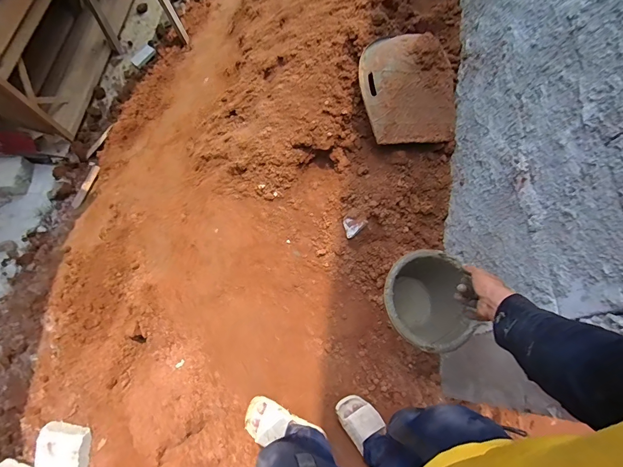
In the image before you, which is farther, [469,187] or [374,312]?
[374,312]

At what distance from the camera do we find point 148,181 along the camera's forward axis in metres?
1.769

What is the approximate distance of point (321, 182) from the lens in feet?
4.675

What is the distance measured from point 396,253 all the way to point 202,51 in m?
1.889

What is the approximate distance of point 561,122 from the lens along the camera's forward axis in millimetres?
780

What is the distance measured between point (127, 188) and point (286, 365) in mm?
1243

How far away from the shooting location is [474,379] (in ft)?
3.567

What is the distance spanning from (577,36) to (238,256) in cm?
115.0

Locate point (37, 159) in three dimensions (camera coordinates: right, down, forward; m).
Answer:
(-1.768, -0.480, 2.197)

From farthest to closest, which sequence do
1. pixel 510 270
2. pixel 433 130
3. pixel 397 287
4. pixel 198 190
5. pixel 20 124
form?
pixel 20 124
pixel 198 190
pixel 433 130
pixel 397 287
pixel 510 270

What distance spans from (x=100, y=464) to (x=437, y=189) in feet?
6.172

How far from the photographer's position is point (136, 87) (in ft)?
7.335

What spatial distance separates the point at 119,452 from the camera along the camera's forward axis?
4.850 feet

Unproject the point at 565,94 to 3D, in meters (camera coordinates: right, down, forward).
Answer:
(0.582, -0.318, 0.779)

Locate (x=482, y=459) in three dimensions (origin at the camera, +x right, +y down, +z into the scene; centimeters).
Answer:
(15.3, 20.2, 30.4)

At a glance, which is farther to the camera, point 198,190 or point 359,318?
point 198,190

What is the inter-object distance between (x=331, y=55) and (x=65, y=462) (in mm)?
2004

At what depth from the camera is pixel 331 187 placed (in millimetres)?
1414

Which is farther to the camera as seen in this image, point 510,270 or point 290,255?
point 290,255

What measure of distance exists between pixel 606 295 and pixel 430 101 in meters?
0.898

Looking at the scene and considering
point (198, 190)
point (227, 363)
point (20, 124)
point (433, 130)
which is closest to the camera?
point (227, 363)

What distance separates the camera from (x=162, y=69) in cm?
224.6

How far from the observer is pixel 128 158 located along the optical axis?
1901mm
